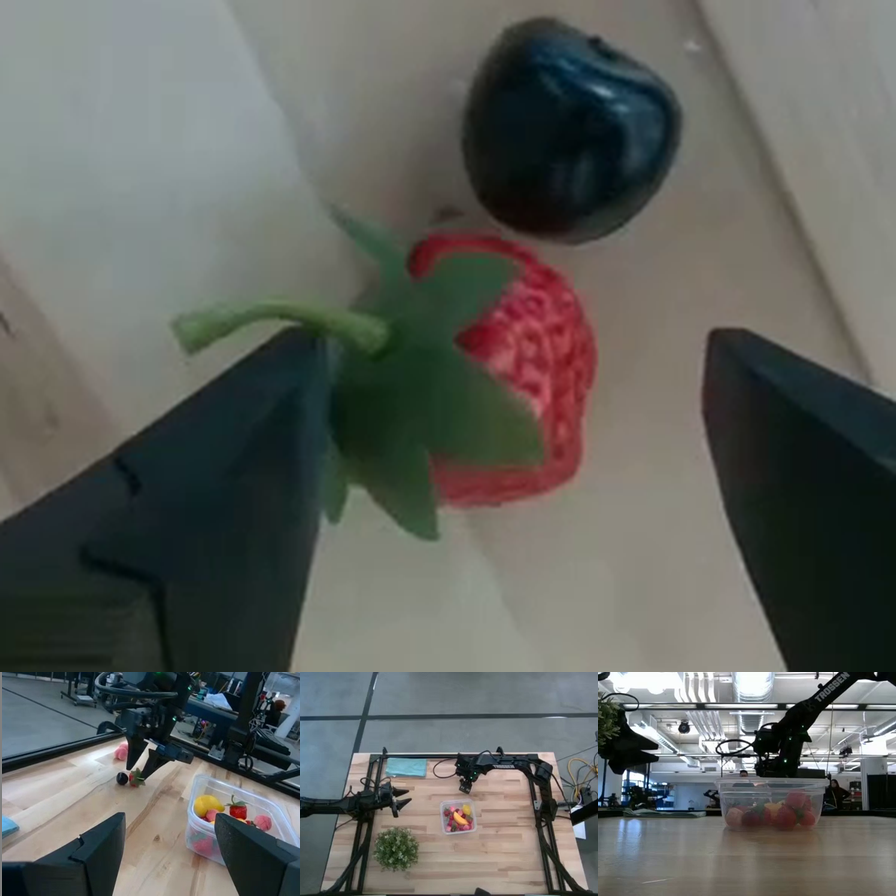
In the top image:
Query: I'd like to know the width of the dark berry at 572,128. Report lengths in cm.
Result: 2.4 centimeters
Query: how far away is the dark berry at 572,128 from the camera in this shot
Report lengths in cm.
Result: 10.7 centimeters
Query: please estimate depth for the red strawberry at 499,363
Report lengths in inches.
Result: 4.3 inches
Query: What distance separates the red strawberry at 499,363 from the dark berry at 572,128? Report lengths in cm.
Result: 2.7 centimeters
